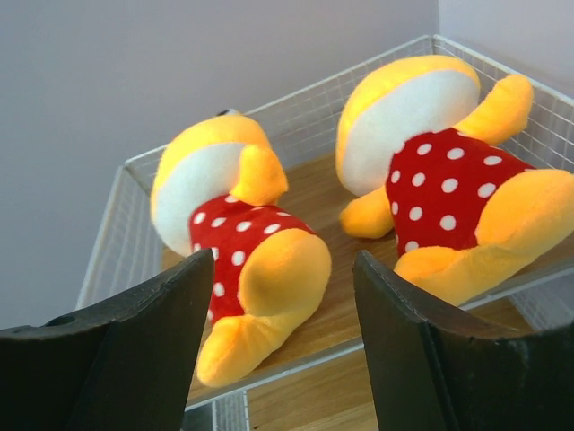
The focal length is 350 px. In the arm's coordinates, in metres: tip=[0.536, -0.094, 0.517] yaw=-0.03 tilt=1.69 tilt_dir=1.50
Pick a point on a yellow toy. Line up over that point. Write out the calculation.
Yellow toy: pixel (473, 213)
Spot straight below the gripper: (304, 297)
Gap right in the image ≈ 0.086 m
Gap up in the image ≈ 0.030 m
Image right, in the arm's axes = (cos(yaw), sin(yaw)) = (cos(-0.03), sin(-0.03)) = (1.000, -0.030)
Image up, in the arm's axes = (-sin(yaw), cos(yaw)) = (0.030, 1.000)
Move = gap right * image right + gap up * image up = 0.086 * (1.000, -0.030) + 0.030 * (0.030, 1.000) = (0.087, 0.027) m
New position = tip + move = (0.536, -0.094) + (0.087, 0.027) = (0.623, -0.067) m
Length of the move = sqrt(0.087^2 + 0.027^2) = 0.091 m
Lined up before the move (within 0.02 m)? 0.091 >= 0.02, so no
